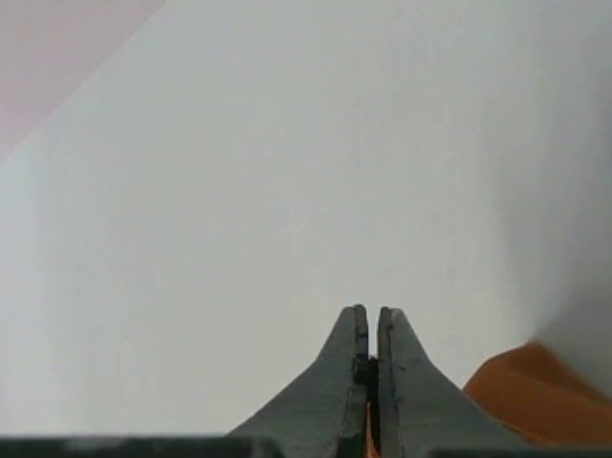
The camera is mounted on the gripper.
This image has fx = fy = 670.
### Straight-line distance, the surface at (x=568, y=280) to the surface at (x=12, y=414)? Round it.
58 centimeters

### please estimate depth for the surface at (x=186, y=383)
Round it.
43 centimeters

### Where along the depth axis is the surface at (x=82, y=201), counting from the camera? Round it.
53 centimeters

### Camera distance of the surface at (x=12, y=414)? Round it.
66 centimeters

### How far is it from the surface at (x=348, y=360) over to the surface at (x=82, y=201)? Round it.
46 centimeters

